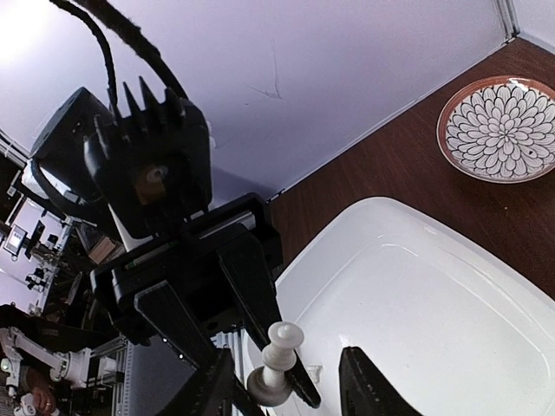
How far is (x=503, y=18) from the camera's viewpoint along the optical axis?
400 mm

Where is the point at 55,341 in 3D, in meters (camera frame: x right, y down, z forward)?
(-1.124, 0.677, 1.055)

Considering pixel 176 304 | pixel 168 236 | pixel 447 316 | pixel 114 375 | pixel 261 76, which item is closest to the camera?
pixel 176 304

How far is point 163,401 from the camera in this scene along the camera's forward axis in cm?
49.3

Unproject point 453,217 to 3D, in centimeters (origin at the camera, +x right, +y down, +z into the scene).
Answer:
(22.6, 1.5, 34.3)

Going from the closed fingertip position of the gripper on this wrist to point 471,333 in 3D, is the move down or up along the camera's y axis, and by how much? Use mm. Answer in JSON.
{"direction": "down", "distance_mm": 84}

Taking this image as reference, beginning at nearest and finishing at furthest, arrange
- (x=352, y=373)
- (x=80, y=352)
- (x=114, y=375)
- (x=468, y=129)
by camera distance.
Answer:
1. (x=352, y=373)
2. (x=468, y=129)
3. (x=114, y=375)
4. (x=80, y=352)

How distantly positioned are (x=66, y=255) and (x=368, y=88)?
11.271 feet

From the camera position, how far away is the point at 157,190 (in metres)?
0.097

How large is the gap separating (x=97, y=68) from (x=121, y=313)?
0.499 metres

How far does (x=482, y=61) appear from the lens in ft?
1.415

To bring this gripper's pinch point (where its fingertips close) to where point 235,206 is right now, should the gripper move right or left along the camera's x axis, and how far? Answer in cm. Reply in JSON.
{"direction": "left", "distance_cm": 2.6}

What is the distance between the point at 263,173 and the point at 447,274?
435 millimetres

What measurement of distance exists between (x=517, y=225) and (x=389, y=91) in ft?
1.164

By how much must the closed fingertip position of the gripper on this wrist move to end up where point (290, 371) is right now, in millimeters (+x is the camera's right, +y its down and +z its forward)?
(1, 8, 7)

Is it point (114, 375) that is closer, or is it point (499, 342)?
point (499, 342)

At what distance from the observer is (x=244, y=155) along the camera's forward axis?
602mm

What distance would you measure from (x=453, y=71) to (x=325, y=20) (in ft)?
0.932

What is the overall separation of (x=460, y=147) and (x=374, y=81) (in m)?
0.223

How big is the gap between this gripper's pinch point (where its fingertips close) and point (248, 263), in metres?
0.046

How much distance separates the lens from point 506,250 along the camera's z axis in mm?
274

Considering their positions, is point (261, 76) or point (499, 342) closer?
point (499, 342)

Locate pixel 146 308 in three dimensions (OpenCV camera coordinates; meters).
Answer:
(-0.056, 0.042, 0.108)

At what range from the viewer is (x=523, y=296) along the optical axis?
19.0cm

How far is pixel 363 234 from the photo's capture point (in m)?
0.381

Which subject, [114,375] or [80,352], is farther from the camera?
[80,352]

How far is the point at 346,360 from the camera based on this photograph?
0.086 m
